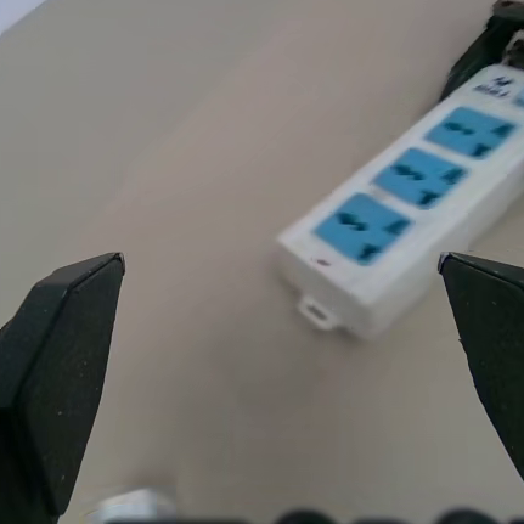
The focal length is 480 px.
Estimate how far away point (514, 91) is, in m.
0.25
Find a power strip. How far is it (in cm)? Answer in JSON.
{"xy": [360, 257], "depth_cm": 21.8}
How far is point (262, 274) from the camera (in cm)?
28.0
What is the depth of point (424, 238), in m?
0.22
